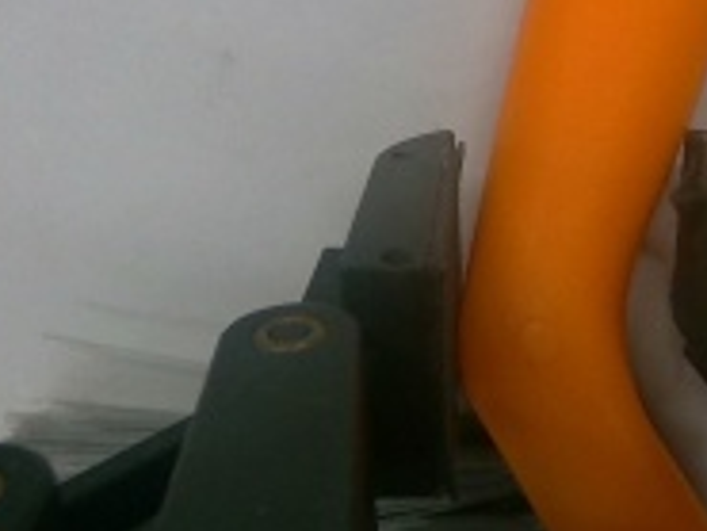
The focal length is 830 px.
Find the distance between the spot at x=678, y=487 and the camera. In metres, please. 0.084
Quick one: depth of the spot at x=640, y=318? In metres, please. 0.102
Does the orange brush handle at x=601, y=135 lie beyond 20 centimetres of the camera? Nope.
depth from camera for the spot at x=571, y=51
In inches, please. 3.7
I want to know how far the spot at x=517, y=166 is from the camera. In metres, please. 0.089
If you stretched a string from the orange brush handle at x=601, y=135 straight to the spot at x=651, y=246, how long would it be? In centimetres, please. 1.8
